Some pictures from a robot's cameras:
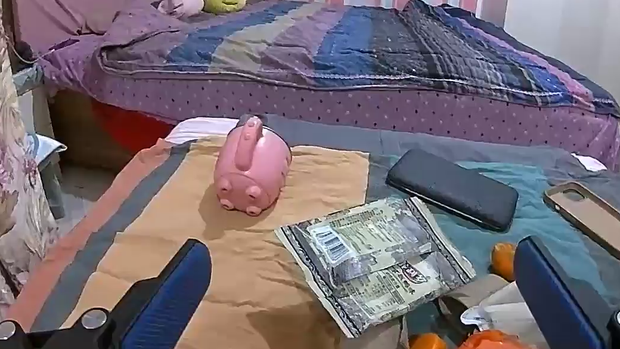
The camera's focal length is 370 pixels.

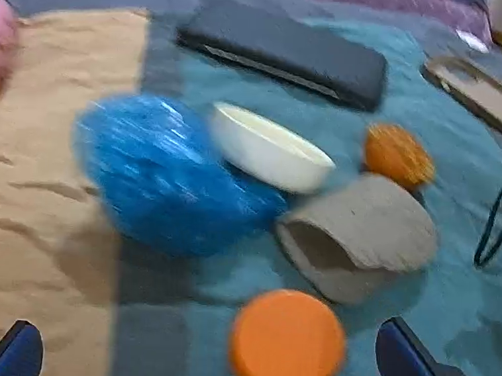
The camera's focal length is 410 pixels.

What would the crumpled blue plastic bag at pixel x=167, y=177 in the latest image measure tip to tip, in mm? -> 78 millimetres, roughly.
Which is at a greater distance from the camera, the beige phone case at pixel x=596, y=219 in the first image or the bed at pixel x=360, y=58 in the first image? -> Probably the bed.
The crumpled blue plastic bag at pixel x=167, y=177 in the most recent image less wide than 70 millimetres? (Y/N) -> Y
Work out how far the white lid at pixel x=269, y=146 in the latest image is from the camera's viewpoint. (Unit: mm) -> Roughly 163 millimetres from the viewpoint.
